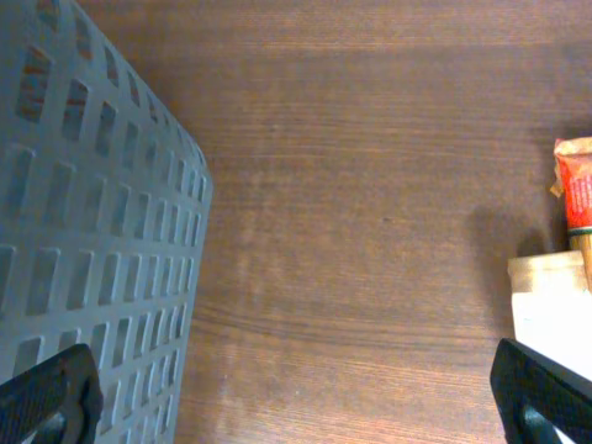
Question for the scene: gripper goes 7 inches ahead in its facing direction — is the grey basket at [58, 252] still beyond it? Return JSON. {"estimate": false}
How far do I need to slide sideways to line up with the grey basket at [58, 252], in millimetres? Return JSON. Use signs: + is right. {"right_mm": -102}
